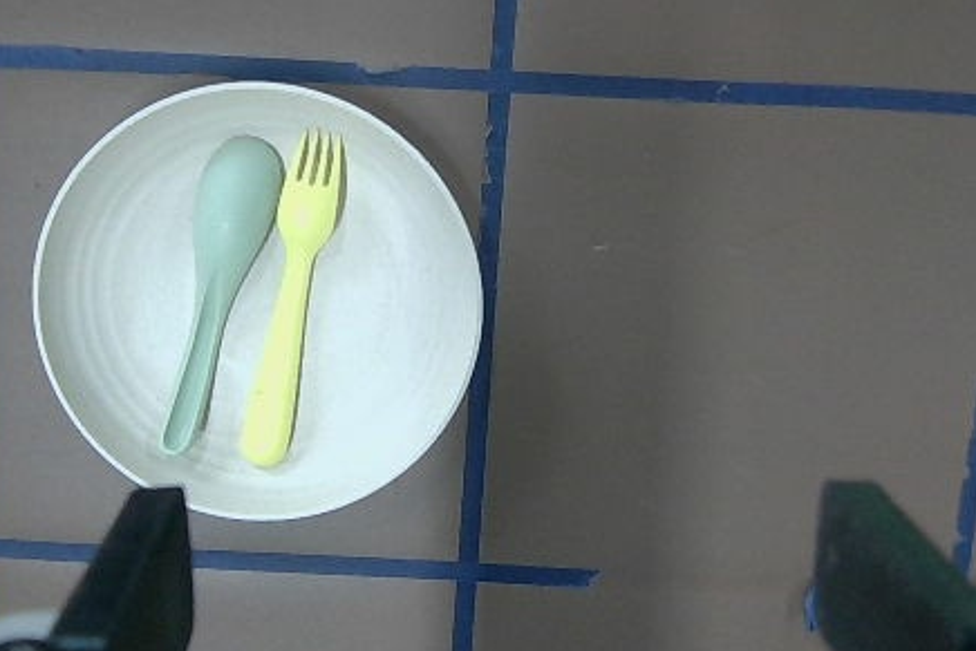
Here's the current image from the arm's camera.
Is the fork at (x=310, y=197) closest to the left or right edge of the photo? Left.
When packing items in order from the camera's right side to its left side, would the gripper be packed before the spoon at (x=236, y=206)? Yes.
